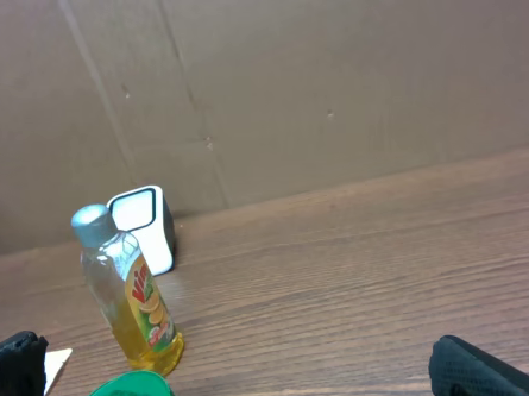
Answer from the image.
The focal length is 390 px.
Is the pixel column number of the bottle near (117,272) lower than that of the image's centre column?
yes

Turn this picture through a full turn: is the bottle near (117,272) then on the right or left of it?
left

